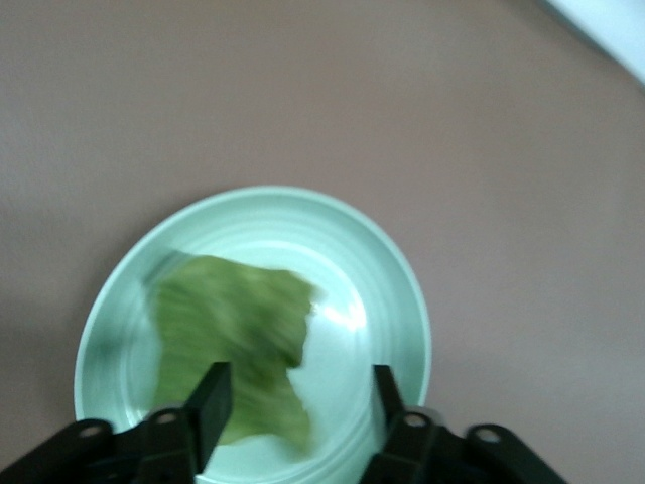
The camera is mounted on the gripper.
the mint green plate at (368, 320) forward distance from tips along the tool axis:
3 inches.
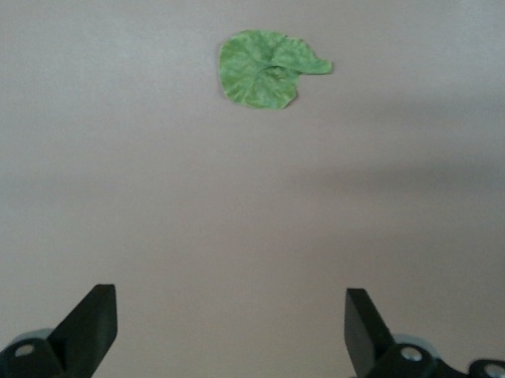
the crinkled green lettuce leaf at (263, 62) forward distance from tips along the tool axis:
15 inches.
